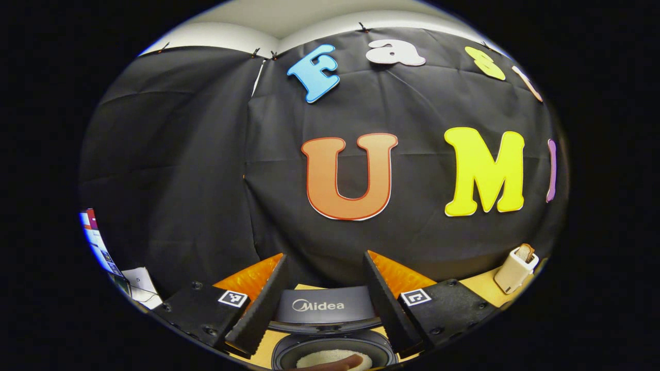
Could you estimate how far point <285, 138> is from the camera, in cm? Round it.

~55 centimeters.

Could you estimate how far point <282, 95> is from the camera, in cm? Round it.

~57 centimeters.

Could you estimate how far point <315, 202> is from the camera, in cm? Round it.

~50 centimeters.

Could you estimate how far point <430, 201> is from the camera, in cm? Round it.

~39 centimeters.

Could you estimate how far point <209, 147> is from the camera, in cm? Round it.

~49 centimeters.

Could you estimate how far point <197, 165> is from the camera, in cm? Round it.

~46 centimeters.

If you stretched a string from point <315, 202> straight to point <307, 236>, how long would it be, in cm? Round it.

~13 centimeters.

